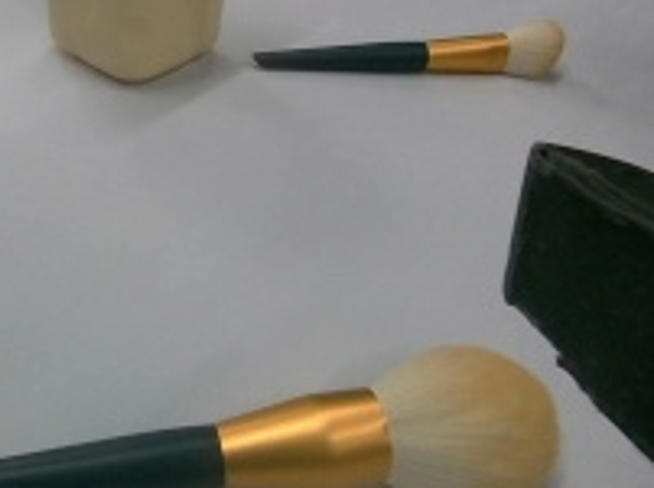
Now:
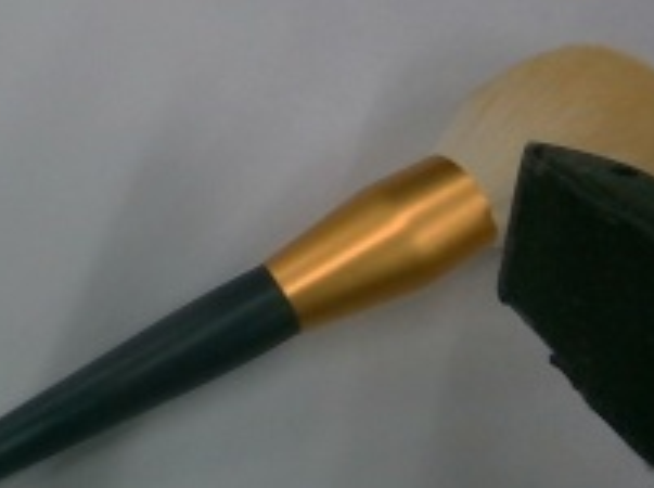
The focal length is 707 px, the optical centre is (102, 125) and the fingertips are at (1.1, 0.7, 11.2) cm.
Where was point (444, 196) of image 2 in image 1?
[358, 411]
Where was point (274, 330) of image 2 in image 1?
[206, 471]
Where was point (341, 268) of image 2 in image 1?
[268, 440]
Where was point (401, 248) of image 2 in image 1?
[317, 441]
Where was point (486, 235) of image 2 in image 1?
[380, 455]
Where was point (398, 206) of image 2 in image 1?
[323, 408]
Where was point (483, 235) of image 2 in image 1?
[378, 454]
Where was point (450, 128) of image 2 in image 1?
[382, 381]
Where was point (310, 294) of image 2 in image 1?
[240, 452]
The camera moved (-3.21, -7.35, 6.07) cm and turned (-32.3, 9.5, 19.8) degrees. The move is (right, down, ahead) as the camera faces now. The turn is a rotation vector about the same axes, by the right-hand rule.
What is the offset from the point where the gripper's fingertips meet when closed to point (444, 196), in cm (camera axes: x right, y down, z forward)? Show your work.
Same point in image 1: (358, 411)
Lens distortion: small
Without the rotation = (358, 411) rotated by (32.3, -9.5, -19.8) degrees = (234, -76)
Parallax in y = -76 − 196 = -272 px
Pixels from centre = -76 − 125 = -201 px
Depth = (focal length × move down − pixels from centre × move ahead) ÷ parallax = (707 × (-7.35) − (-201) × 6.07) ÷ (-272) = (-5196.45 − (-1220.07)) ÷ (-272) = -3976.38 ÷ (-272) = 14.6 cm
Right of the camera = (x − centre x) × depth ÷ focal length = (444 − 102) × 14.6 ÷ 707 = 7.1 cm
Down from the camera = (y − centre y) × depth ÷ focal length = (196 − 125) × 14.6 ÷ 707 = 1.5 cm
Offset = (right, down, depth) − fingertips = (7.1, 1.5, 14.6) − (1.1, 0.7, 11.2) = (6.0, 0.8, 3.4) cm
Between the fingers? no
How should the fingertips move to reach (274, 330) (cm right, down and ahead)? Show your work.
Same point in image 1: (206, 471)
Lens distortion: small
Without the rotation = (206, 471) rotated by (32.3, -9.5, -19.8) degrees = (117, 23)
Parallax in y = 23 − 330 = -307 px
Pixels from centre = 23 − 125 = -102 px
Depth = (focal length × move down − pixels from centre × move ahead) ÷ parallax = (707 × (-7.35) − (-102) × 6.07) ÷ (-307) = (-5196.45 − (-619.14)) ÷ (-307) = -4577.31 ÷ (-307) = 14.9 cm
Right of the camera = (x − centre x) × depth ÷ focal length = (274 − 102) × 14.9 ÷ 707 = 3.6 cm
Down from the camera = (y − centre y) × depth ÷ focal length = (330 − 125) × 14.9 ÷ 707 = 4.3 cm
Offset = (right, down, depth) − fingertips = (3.6, 4.3, 14.9) − (1.1, 0.7, 11.2) = (2.5, 3.6, 3.7) cm
Between the fingers? no
